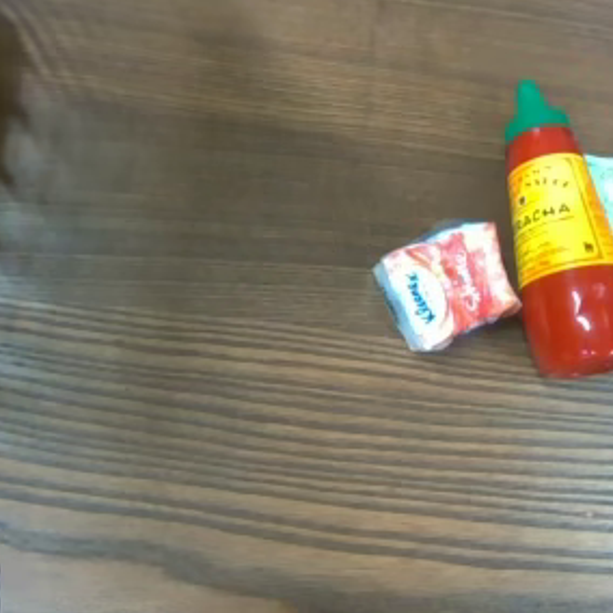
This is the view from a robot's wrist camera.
grip width for the package at [445, 283]: 6.6 centimetres
the bottle at [583, 324] est. width: 5.0 centimetres
3D dist the bottle at [583, 324] to the package at [445, 283]: 7.4 centimetres
